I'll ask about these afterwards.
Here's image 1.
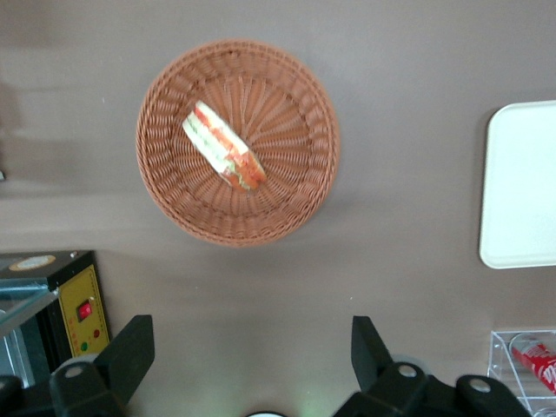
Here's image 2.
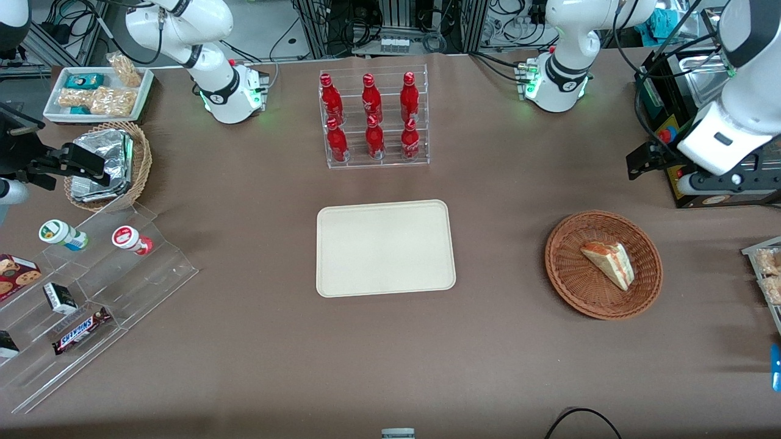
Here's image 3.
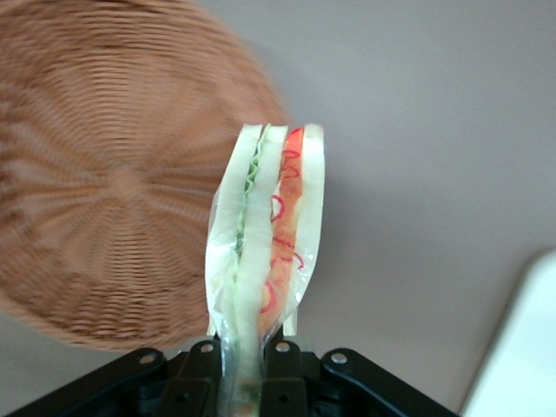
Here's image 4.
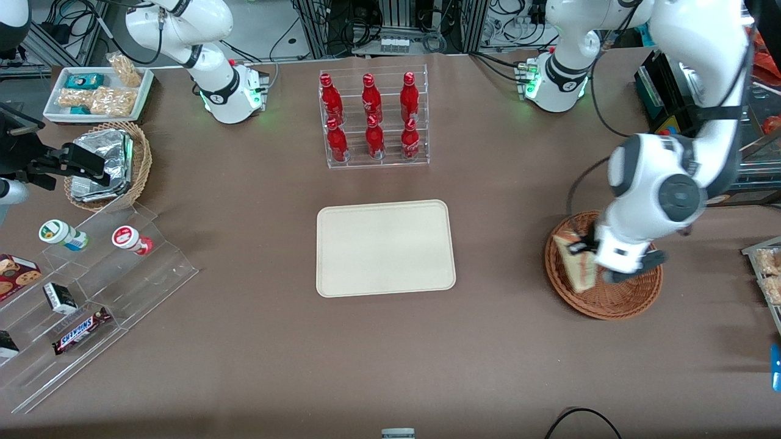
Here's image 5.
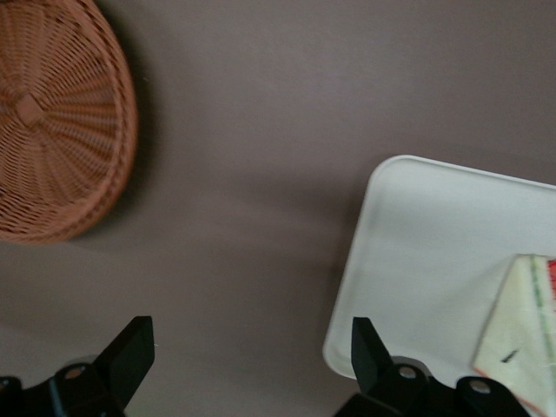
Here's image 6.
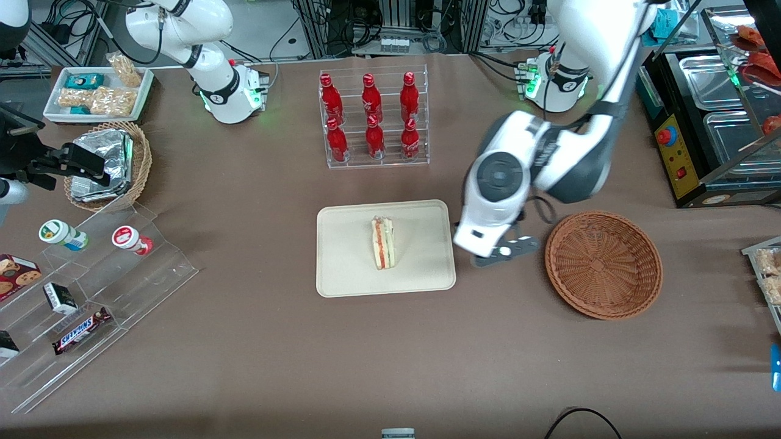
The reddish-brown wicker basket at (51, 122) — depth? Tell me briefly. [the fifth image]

Maybe 37.9 cm.

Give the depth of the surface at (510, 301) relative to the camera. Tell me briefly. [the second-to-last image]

Around 34.4 cm.

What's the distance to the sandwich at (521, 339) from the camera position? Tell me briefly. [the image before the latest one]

I'd say 33.9 cm.

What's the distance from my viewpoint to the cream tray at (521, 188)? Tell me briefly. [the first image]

Its depth is about 53.7 cm.

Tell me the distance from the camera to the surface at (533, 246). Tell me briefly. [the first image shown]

Approximately 55.9 cm.

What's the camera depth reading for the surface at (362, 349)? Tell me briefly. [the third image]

Its depth is about 35.1 cm.

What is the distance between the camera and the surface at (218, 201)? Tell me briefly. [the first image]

That's 54.3 cm.

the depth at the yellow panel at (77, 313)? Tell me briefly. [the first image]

That's 54.1 cm.

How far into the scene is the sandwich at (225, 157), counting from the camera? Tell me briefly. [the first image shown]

Estimated at 42.0 cm.

